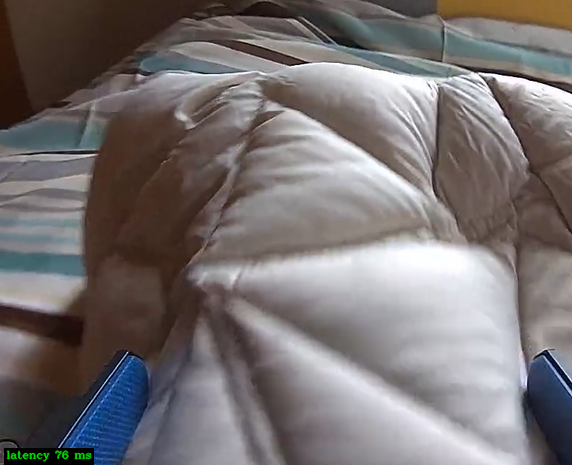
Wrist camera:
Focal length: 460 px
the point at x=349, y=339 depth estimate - 0.10 m.
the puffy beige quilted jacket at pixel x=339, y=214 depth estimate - 0.12 m.
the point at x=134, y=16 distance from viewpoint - 1.20 m.
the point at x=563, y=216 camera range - 0.13 m.
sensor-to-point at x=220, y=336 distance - 0.10 m.
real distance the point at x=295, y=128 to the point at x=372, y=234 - 0.04 m.
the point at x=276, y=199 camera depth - 0.12 m.
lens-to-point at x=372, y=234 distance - 0.12 m.
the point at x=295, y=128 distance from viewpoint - 0.14 m.
